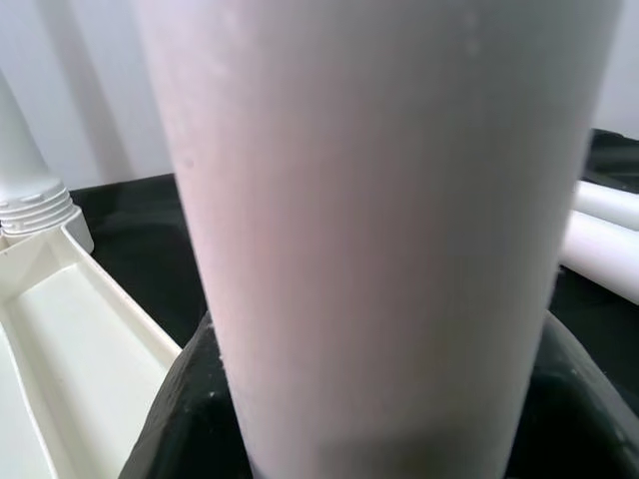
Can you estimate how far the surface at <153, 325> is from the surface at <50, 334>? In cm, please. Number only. 10.1
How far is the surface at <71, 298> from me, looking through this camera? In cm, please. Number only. 32.0
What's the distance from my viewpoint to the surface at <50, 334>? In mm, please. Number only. 288
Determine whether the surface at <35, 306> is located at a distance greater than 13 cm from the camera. Yes
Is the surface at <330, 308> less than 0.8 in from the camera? No
